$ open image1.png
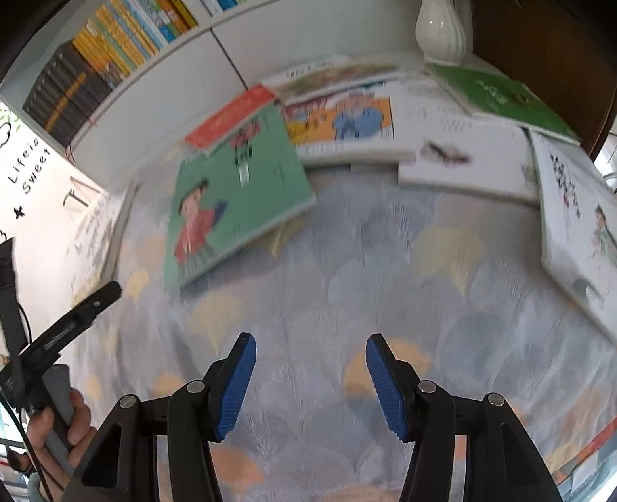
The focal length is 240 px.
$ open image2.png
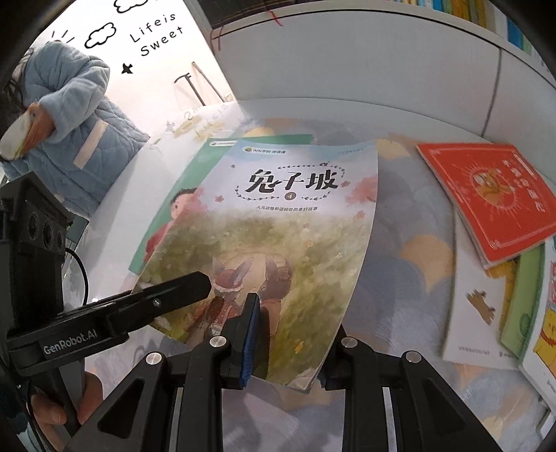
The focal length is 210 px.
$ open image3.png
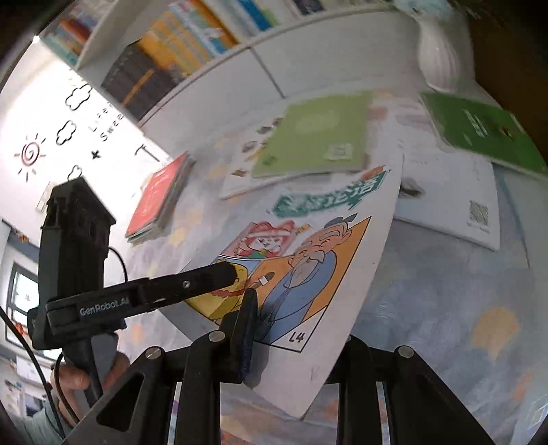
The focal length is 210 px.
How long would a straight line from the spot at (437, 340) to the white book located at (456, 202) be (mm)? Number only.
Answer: 133
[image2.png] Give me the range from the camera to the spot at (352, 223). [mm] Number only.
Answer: 121
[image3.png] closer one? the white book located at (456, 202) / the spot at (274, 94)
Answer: white book located at (456, 202)
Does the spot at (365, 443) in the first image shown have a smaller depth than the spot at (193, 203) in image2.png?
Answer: yes
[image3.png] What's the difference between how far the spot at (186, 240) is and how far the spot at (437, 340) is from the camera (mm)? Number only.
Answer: 226
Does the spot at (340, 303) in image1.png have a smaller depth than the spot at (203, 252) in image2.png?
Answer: no
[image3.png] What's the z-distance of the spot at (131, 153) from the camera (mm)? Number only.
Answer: 1462
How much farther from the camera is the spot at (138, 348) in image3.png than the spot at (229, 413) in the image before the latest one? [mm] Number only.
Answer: 173
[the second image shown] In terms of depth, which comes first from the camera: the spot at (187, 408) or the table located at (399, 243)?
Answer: spot at (187, 408)
